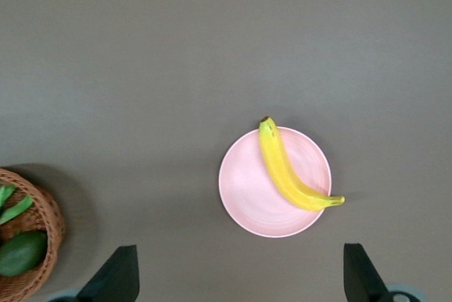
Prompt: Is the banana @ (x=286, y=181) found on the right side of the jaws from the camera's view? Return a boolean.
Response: true

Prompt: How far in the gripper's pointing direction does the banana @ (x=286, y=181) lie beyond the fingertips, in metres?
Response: 0.425 metres or so.

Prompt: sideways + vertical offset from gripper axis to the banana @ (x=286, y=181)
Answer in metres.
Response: Shift 0.053 metres to the right and 0.088 metres down.

